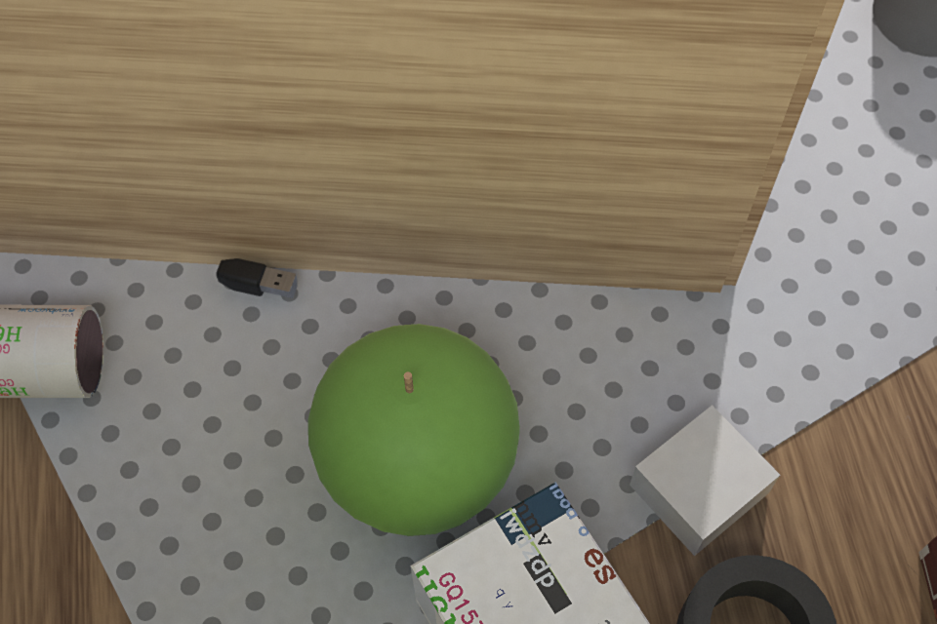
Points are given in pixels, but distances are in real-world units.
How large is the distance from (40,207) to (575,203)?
0.192 meters

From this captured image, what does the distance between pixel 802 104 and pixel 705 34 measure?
4.8 cm

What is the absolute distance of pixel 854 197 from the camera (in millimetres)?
491

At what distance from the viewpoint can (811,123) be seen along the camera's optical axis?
19.97 inches

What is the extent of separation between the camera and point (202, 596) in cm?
41.9

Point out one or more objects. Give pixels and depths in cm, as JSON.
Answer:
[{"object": "plug", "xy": [256, 278], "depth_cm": 46.3}]

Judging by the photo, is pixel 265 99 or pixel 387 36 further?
pixel 265 99

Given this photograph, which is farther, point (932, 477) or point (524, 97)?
point (932, 477)

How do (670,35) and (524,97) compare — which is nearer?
(670,35)

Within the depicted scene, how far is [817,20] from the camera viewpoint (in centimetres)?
33.5

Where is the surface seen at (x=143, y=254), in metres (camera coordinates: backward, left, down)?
(-0.475, 0.124, -0.022)

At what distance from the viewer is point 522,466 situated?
1.442 ft

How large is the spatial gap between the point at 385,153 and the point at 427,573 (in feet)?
0.441

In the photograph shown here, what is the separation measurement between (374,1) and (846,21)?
270 millimetres

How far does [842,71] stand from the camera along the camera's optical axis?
519mm

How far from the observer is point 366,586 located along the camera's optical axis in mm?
420

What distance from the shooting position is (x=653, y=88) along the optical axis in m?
0.365

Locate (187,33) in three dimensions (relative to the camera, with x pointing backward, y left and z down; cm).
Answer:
(-35.8, 8.0, -8.0)
